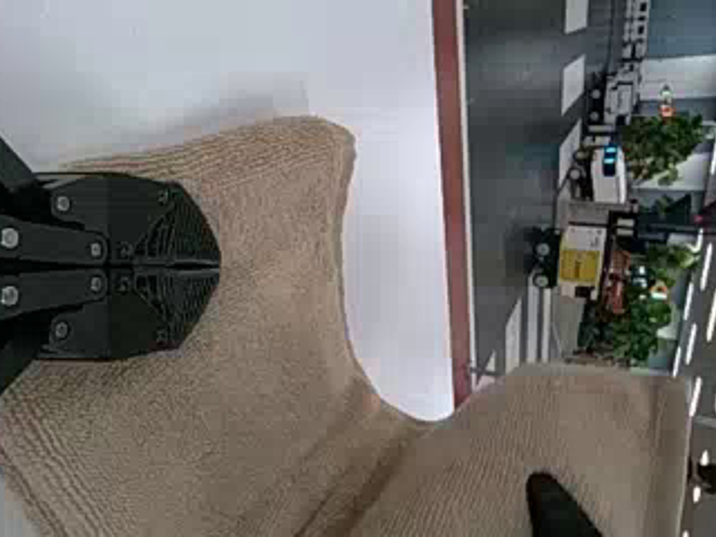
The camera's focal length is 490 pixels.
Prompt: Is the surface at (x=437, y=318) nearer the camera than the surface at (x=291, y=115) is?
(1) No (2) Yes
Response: 1

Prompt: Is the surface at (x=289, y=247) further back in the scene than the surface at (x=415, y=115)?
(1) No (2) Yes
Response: 1

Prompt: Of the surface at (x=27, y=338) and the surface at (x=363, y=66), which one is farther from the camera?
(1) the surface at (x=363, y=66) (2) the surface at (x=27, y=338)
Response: 1

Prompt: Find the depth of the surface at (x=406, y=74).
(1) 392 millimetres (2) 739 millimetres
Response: 1

